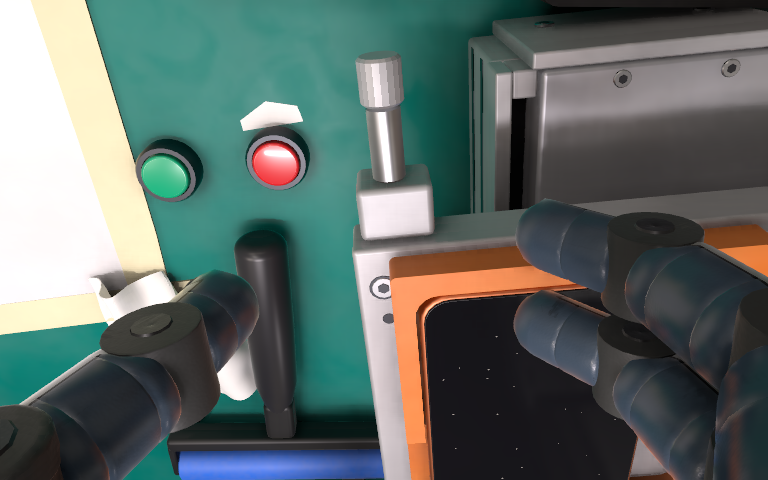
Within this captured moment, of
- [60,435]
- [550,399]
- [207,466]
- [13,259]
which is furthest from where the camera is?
[207,466]

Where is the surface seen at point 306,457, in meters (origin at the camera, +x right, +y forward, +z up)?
(-0.050, 0.350, -0.140)

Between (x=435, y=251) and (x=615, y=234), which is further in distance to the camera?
(x=435, y=251)

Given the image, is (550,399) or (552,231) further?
(550,399)

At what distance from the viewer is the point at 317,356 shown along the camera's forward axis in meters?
0.34

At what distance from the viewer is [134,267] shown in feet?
0.98

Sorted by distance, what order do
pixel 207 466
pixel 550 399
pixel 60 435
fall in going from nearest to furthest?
pixel 60 435
pixel 550 399
pixel 207 466

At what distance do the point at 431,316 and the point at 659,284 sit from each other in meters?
0.08

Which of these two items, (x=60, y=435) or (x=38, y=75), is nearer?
(x=60, y=435)

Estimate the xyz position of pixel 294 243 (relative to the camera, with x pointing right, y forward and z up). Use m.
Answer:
(-0.049, 0.296, -0.002)

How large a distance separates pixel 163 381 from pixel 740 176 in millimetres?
209

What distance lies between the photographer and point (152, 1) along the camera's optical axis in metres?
0.23

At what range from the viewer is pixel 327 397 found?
354 millimetres

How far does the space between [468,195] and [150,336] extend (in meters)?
0.21

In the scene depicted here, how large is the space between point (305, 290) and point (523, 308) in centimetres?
20.0

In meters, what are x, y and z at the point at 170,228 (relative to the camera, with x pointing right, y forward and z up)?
(-0.113, 0.289, 0.006)

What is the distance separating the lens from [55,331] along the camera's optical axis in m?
0.32

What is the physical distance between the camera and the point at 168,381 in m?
0.10

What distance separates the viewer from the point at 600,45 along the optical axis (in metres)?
0.18

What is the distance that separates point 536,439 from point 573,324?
8.4 centimetres

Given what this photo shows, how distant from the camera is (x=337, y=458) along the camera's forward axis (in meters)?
0.35

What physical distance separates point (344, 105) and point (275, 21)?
0.155 ft

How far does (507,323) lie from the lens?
15.9 cm
